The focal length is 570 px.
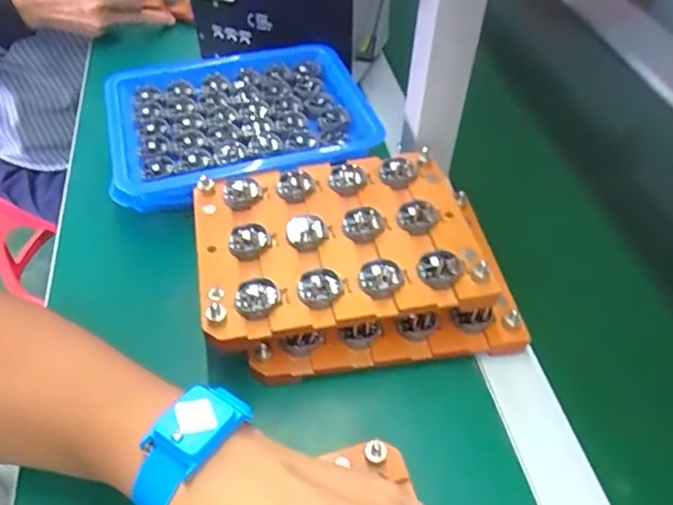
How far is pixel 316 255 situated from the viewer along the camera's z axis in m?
0.389

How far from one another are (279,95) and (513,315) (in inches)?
11.94

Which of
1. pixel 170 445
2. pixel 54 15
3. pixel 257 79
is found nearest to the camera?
pixel 170 445

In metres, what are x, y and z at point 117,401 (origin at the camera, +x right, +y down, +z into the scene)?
(-0.104, 0.071, 0.272)

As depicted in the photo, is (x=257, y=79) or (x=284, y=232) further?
(x=257, y=79)

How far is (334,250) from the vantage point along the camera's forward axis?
392 mm

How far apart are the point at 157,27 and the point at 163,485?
25.41 inches

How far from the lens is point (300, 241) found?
39.6 centimetres

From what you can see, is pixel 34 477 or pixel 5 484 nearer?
pixel 34 477

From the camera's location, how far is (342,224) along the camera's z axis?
40.1 cm

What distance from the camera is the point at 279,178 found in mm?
441

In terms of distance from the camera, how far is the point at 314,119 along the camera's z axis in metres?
0.519

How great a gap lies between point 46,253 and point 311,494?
0.974m

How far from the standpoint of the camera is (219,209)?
42.4 centimetres

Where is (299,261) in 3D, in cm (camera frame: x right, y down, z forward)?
(-2.5, 0.6, 38.8)

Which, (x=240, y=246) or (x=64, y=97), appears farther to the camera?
(x=64, y=97)

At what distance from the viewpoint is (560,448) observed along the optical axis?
358 millimetres

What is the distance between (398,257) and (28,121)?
671 mm

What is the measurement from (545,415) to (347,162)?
229mm

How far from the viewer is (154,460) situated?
24.5 centimetres

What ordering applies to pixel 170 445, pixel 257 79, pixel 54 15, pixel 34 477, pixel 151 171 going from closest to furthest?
1. pixel 170 445
2. pixel 34 477
3. pixel 151 171
4. pixel 257 79
5. pixel 54 15

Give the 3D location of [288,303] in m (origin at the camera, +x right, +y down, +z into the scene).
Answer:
(-0.030, 0.032, 0.359)
